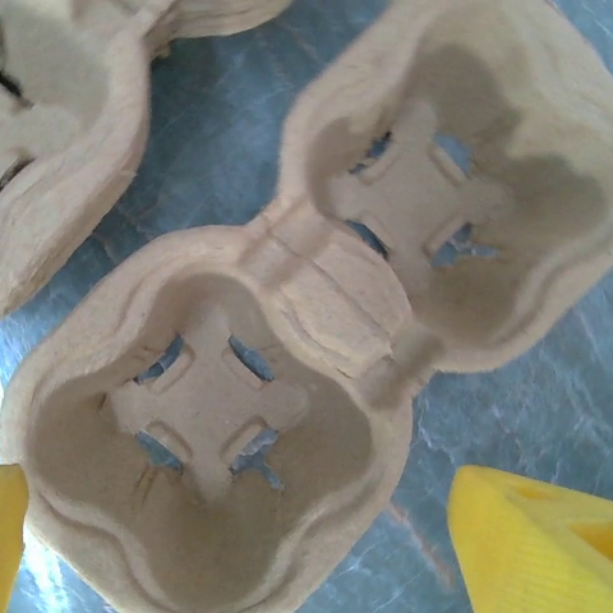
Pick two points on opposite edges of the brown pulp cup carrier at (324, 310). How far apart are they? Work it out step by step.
Physical span ~ 21.2 cm
Edge pixels: (78, 571), (582, 39)
Span in the image = sqrt((582 - 78)**2 + (571 - 39)**2) = 733 px
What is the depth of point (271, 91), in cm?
18.5
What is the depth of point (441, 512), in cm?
19.6
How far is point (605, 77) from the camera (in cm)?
14.9
